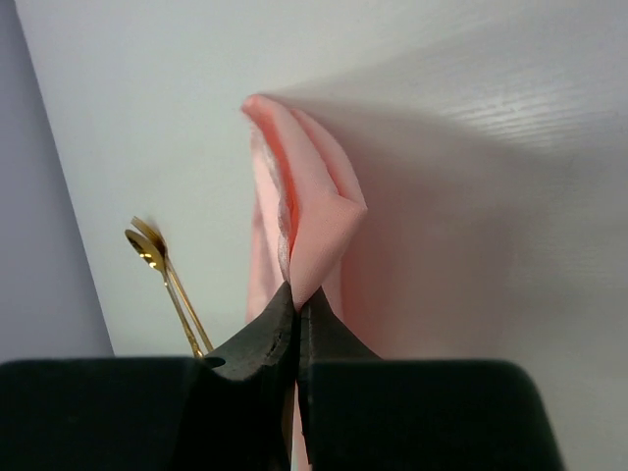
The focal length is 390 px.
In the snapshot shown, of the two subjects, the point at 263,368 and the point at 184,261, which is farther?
the point at 184,261

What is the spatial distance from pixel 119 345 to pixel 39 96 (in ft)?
1.546

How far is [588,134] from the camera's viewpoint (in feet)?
0.591

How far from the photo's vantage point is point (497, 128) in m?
0.205

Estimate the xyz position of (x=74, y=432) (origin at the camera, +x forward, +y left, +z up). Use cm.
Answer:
(3.0, 1.9, -1.5)

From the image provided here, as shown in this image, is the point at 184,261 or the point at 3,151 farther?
the point at 3,151

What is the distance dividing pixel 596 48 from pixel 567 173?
5.6 cm

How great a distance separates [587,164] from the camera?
0.599ft

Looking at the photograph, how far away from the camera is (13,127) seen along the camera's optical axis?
0.666 metres

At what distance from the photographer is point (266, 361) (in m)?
0.074

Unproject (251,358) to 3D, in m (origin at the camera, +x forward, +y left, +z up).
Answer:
(0.077, 0.013, -0.024)

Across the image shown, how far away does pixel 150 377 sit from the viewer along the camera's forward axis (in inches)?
1.30

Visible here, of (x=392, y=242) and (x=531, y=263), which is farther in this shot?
(x=392, y=242)

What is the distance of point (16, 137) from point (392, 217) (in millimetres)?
722

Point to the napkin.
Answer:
[314, 216]

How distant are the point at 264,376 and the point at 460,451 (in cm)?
4.0

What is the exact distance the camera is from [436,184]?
234mm

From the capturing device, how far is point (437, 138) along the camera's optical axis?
22.7 centimetres
